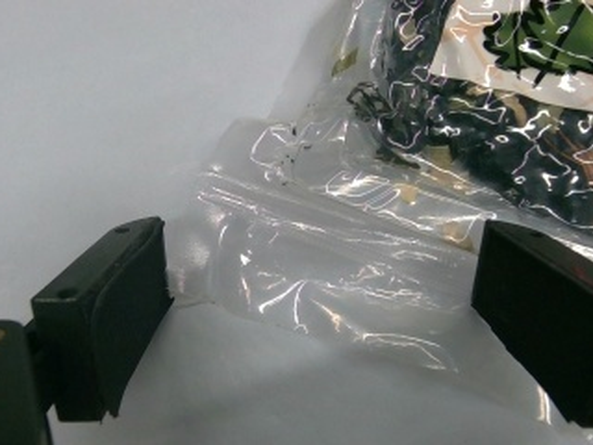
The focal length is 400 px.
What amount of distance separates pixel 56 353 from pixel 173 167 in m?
0.071

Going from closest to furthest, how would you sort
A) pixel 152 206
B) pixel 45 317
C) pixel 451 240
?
pixel 45 317 < pixel 451 240 < pixel 152 206

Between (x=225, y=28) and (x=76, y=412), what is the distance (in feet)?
0.412

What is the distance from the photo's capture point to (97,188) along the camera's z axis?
4.67 inches

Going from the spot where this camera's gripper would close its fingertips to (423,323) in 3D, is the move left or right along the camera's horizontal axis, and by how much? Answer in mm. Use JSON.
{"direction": "right", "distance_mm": 28}

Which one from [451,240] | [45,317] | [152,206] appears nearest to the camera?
[45,317]

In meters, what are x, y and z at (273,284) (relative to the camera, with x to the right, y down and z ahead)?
(-0.006, 0.016, 0.104)

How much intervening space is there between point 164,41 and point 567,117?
0.414 feet

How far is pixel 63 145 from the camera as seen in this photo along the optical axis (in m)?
0.123

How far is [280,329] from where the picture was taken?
108 mm

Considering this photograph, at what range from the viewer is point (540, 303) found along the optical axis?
75 millimetres

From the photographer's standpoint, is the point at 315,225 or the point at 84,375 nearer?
the point at 84,375

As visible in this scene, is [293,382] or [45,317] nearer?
[45,317]

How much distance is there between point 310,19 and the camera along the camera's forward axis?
14.3cm

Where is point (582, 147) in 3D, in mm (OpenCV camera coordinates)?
(73, -19, 105)

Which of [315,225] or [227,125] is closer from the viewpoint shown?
[315,225]

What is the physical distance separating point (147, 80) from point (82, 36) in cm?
3.2

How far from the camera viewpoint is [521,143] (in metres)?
0.097

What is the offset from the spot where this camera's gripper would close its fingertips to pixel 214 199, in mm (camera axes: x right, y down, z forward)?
(-29, -14, 3)

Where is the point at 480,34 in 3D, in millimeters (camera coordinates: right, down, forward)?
(51, -52, 113)

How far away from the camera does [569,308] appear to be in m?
0.069

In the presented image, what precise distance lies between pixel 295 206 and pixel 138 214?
0.051 metres

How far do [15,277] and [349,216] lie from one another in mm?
94

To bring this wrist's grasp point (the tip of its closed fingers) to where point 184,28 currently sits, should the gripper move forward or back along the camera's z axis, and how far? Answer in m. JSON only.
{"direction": "forward", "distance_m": 0.026}

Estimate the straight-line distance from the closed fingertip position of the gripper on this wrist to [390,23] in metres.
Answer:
0.069

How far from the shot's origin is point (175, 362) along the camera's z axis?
104mm

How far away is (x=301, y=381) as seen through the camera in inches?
4.09
